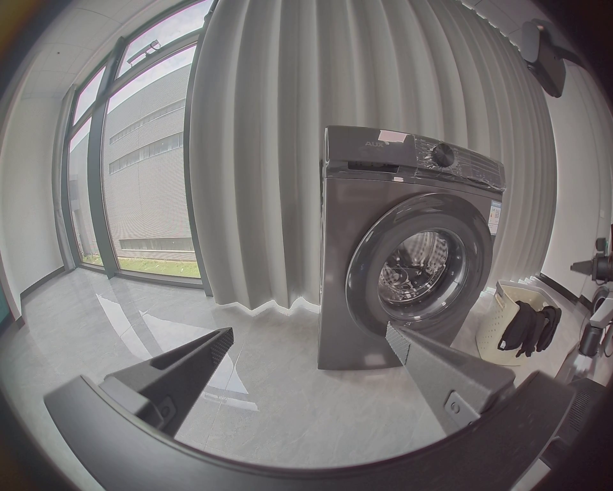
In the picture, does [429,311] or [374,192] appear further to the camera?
[429,311]

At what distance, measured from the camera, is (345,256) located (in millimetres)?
415

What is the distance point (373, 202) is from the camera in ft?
1.200

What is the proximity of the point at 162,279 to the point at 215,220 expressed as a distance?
959 millimetres

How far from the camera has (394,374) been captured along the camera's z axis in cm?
53.4

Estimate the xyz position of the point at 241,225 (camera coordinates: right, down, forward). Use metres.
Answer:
(-0.316, -0.097, 0.779)

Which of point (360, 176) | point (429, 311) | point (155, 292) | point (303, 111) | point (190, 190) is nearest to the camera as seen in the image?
point (360, 176)

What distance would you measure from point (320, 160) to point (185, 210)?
100.1 cm

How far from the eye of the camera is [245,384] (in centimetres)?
51.3

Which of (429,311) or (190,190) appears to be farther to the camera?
(190,190)

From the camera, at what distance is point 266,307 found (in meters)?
0.989

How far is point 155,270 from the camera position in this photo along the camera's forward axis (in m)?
1.276

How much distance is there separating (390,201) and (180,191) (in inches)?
51.14

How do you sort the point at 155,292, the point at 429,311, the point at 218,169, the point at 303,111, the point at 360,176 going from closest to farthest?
the point at 360,176
the point at 429,311
the point at 303,111
the point at 218,169
the point at 155,292

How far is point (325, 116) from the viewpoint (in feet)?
2.102

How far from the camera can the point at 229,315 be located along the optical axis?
0.905m

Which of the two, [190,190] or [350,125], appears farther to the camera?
[190,190]

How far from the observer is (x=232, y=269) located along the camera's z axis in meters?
0.909

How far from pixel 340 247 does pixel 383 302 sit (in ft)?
0.739

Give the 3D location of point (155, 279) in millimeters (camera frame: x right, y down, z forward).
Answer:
(-1341, 305, 1153)

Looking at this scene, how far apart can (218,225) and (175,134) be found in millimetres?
808

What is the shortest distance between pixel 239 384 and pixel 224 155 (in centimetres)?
102.2

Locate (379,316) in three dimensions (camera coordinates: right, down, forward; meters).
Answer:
(0.214, 0.208, 0.436)
